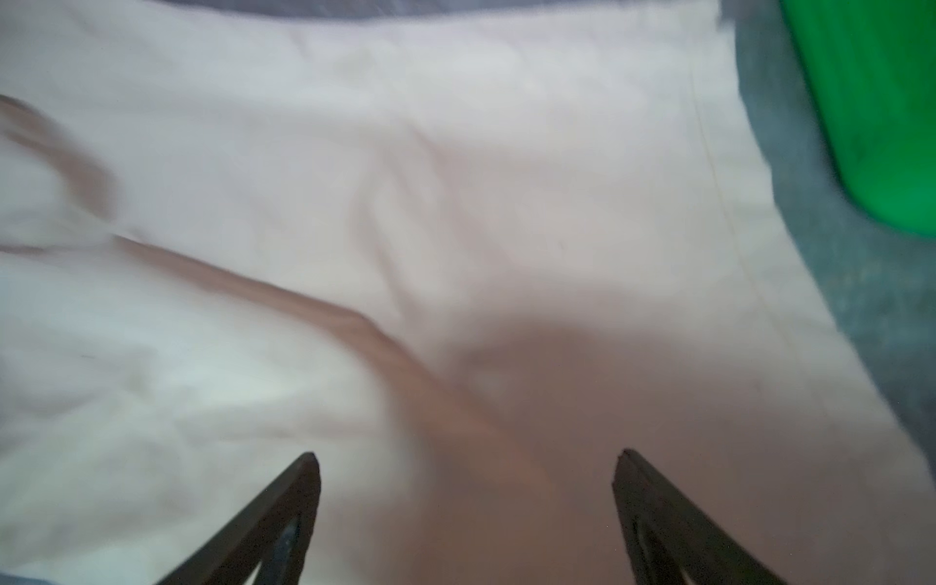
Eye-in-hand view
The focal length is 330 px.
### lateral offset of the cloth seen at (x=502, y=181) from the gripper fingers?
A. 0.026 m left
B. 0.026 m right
B

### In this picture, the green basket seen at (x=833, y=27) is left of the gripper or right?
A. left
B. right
B

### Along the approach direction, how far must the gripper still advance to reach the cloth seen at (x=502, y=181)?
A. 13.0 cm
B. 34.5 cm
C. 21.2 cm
A

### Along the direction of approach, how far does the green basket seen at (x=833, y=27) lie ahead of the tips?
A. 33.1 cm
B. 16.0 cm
B

